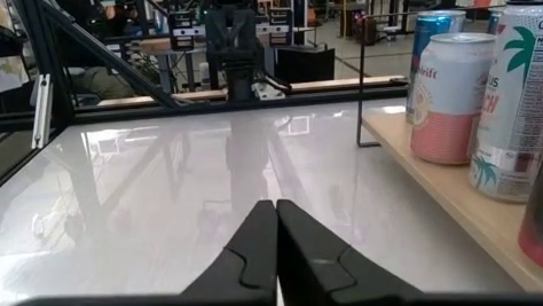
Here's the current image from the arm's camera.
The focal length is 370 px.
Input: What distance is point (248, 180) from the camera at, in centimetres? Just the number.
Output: 45.6
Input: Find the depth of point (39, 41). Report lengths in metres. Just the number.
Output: 0.652
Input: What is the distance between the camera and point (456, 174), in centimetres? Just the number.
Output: 36.5
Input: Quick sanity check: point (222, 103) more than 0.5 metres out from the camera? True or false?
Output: True
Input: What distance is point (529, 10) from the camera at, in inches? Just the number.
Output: 10.7
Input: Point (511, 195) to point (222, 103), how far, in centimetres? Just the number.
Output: 50.1
